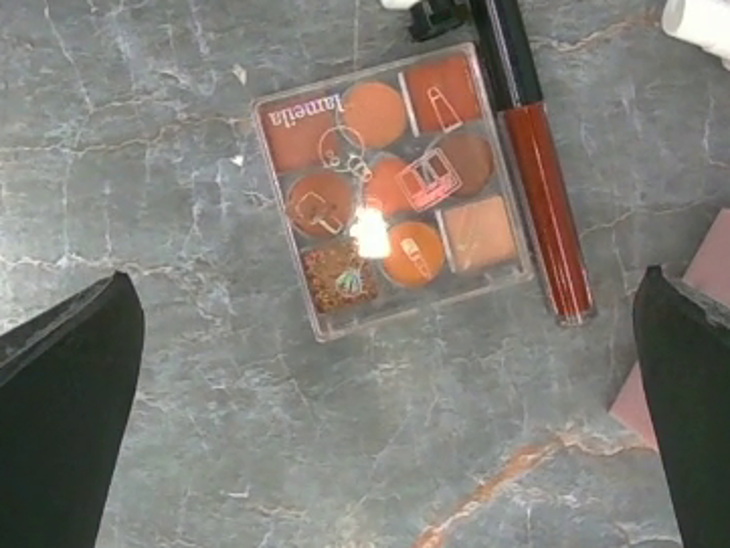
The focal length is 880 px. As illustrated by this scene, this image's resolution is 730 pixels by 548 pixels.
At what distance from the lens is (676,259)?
0.873 feet

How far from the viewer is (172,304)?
9.95 inches

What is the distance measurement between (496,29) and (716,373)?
150 mm

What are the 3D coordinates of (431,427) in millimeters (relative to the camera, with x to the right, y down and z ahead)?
(20, 45, 266)

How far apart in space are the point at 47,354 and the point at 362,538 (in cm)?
17.6

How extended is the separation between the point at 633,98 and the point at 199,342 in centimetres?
14.8

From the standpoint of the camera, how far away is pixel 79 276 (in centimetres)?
24.9

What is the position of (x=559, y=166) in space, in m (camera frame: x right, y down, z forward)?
(0.056, -0.031, 0.248)

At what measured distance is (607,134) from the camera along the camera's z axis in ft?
0.847

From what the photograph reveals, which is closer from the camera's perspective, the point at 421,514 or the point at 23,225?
the point at 23,225

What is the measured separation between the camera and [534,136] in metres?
0.245

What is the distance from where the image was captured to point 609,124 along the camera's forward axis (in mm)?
258

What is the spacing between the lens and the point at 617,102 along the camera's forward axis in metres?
0.257

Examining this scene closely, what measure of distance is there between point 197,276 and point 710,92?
163 millimetres

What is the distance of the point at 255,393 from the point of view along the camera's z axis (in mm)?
259

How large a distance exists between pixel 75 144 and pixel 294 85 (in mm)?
63

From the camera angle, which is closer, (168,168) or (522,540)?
(168,168)

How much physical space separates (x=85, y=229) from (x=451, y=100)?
10.9cm

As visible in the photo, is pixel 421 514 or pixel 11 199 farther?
pixel 421 514

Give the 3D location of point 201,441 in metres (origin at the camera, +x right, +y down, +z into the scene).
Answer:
(-0.047, 0.048, 0.259)

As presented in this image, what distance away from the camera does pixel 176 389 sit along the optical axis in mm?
257
